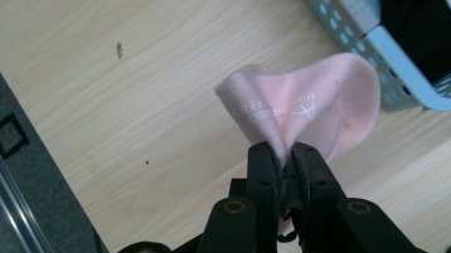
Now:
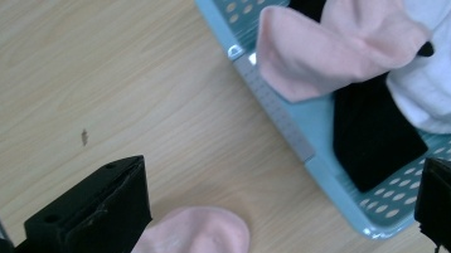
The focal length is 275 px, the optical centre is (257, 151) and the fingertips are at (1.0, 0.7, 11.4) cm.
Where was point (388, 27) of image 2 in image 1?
out of view
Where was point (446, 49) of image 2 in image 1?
out of view
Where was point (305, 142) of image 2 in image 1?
[368, 11]
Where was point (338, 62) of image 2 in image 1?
out of view
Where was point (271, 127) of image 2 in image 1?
[314, 34]
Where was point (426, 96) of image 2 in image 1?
out of view
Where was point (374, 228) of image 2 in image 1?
[443, 99]
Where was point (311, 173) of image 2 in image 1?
[375, 44]
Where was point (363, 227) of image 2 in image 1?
[433, 100]
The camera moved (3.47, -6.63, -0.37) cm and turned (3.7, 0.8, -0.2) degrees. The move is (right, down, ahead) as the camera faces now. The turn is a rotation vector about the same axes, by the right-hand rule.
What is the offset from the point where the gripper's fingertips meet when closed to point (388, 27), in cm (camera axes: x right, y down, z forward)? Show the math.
Same point in image 1: out of view, so can't triangulate
Estimated depth ≈ 20.8 cm
Right of the camera ≈ 10.1 cm
Down from the camera ≈ -9.5 cm
Offset = (right, down, depth) − fingertips = (10.1, -9.5, 20.8) − (1.0, 0.7, 11.4) = (9.1, -10.2, 9.4) cm
Is that point where the fingertips would close? no
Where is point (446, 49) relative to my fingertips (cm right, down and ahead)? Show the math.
Same point in image 1: out of view, so can't triangulate
Estimated depth ≈ 24.5 cm
Right of the camera ≈ 17.1 cm
Down from the camera ≈ -9.2 cm
Offset = (right, down, depth) − fingertips = (17.1, -9.2, 24.5) − (1.0, 0.7, 11.4) = (16.1, -9.9, 13.1) cm
Is that point where the fingertips would close? no
